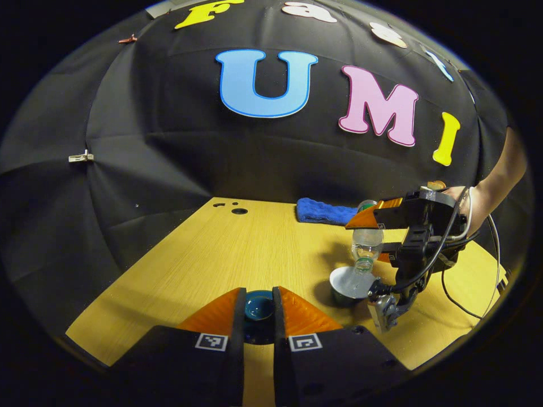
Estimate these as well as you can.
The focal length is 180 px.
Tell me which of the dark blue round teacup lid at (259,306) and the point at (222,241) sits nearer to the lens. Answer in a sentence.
Weighing the dark blue round teacup lid at (259,306) against the point at (222,241) for camera distance, the nearer is the dark blue round teacup lid at (259,306).
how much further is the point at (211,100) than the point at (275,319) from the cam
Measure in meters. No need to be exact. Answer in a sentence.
Measured from the camera, the point at (211,100) sits behind the point at (275,319) by 0.39 m.
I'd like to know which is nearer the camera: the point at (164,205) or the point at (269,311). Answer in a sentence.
Of the point at (164,205) and the point at (269,311), nearest the camera position is the point at (269,311).
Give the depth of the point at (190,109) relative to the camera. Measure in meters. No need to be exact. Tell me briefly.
The point at (190,109) is at a depth of 0.49 m.
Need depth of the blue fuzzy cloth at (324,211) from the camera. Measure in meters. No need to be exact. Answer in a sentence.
The depth of the blue fuzzy cloth at (324,211) is 0.61 m.
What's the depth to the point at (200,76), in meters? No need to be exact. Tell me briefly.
The point at (200,76) is at a depth of 0.42 m.
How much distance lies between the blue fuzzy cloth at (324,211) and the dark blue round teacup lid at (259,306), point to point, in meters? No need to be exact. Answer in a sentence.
A straight line from the blue fuzzy cloth at (324,211) to the dark blue round teacup lid at (259,306) would be 0.54 m long.
